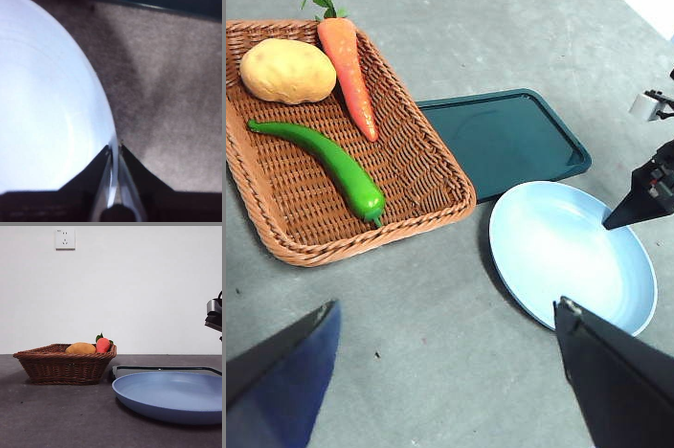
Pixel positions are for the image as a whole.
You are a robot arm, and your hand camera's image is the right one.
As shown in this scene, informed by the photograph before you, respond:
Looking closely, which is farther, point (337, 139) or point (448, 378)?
point (337, 139)

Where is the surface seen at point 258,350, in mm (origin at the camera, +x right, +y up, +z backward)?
(-42, -28, -96)

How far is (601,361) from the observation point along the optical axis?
3.98 inches

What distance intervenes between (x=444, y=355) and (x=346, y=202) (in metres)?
0.170

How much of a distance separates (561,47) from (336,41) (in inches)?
18.38

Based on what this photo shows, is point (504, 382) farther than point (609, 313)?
No

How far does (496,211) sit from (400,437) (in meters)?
0.237

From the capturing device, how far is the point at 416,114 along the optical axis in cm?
45.0

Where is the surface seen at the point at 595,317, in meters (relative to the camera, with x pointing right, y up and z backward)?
(0.039, -0.025, -0.115)

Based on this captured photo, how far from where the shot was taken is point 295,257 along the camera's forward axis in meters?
0.315

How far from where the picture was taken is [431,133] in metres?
0.438

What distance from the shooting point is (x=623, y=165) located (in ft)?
2.075

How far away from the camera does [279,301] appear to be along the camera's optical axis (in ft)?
1.157

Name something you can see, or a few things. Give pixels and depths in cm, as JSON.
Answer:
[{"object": "pepper", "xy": [329, 164], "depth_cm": 40.9}, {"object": "yellow-orange potato", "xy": [287, 72], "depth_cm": 42.3}, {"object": "blue plate", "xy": [558, 247], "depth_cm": 48.9}, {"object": "wicker basket", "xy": [424, 199], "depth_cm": 43.9}, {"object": "dark green tray", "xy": [505, 138], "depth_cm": 57.1}, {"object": "carrot", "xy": [348, 66], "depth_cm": 46.2}]

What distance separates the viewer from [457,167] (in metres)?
0.422

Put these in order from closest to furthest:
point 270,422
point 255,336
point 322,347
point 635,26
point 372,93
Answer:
point 270,422 < point 322,347 < point 255,336 < point 372,93 < point 635,26

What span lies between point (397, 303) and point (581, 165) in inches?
13.16

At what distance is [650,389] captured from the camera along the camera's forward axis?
82 millimetres
